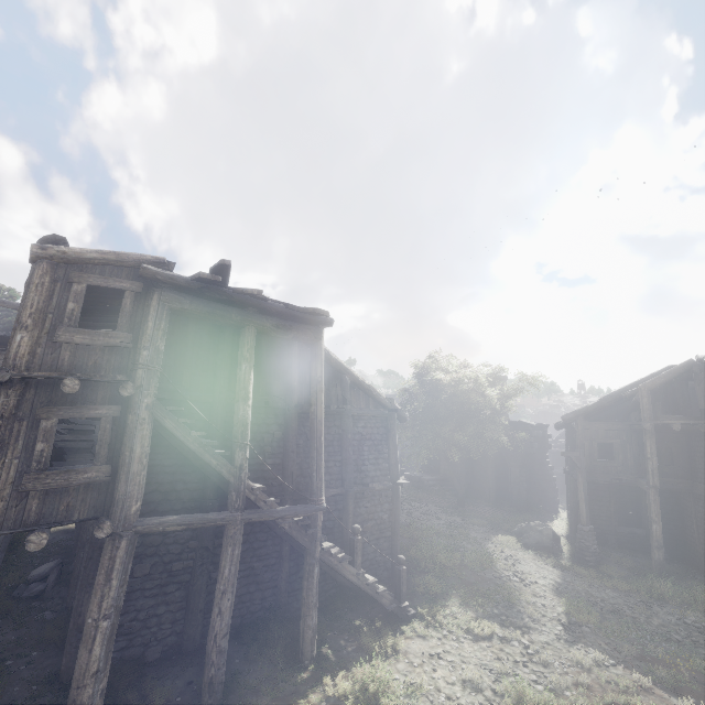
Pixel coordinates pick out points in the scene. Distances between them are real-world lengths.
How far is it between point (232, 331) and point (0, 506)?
665cm

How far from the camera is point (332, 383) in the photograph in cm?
1359

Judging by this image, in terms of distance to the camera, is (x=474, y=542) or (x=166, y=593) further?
(x=474, y=542)

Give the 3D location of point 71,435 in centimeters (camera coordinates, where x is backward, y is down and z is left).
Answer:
(-1273, 300, 1016)

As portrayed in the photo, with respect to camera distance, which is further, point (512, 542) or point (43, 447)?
point (512, 542)

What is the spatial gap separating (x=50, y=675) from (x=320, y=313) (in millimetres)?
10471

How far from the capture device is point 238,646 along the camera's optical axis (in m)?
9.63

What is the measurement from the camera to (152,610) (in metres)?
8.94

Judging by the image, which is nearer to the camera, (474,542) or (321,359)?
(321,359)

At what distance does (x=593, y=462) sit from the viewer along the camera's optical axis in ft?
62.8

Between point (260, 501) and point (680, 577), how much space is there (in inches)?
758

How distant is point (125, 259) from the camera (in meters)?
8.05

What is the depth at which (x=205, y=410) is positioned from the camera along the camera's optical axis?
10.6 meters

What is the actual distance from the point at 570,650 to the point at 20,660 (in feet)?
46.6

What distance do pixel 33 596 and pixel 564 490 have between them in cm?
4423

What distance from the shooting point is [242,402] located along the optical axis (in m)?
9.04

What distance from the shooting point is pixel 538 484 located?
29156 millimetres

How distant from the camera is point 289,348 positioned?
12.6 m

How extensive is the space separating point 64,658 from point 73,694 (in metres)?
2.36

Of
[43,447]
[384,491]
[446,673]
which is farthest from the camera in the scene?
[384,491]

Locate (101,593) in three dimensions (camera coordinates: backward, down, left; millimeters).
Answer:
(-6730, 4596, 4785)

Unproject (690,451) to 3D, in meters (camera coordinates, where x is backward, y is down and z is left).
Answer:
(-17.36, 4.86, -16.63)

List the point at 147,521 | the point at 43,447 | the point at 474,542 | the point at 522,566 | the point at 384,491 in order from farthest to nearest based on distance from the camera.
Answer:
the point at 474,542
the point at 522,566
the point at 384,491
the point at 147,521
the point at 43,447
